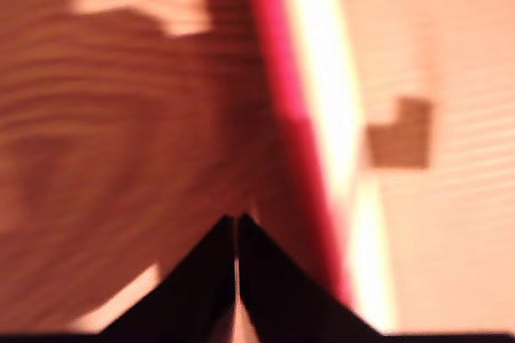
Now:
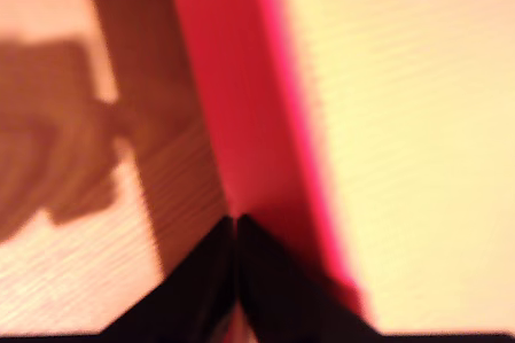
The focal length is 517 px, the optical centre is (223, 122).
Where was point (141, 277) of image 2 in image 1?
hidden
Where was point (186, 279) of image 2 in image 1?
on the gripper
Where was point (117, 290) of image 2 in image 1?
hidden
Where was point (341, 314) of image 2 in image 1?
on the gripper
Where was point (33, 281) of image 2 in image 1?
hidden
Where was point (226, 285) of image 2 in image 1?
on the gripper
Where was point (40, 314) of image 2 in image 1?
out of view
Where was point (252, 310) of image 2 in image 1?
on the gripper
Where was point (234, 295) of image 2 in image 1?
on the gripper
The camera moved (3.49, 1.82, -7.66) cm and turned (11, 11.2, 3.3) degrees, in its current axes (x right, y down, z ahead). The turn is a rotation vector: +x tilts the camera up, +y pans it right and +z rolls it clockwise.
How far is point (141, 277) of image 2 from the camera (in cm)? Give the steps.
Match in image 1: hidden, so can't triangulate
Depth ~ 22.9 cm
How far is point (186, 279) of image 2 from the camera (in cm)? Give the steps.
Match in image 1: it moves with the camera, so can't triangulate
Depth ~ 9.7 cm
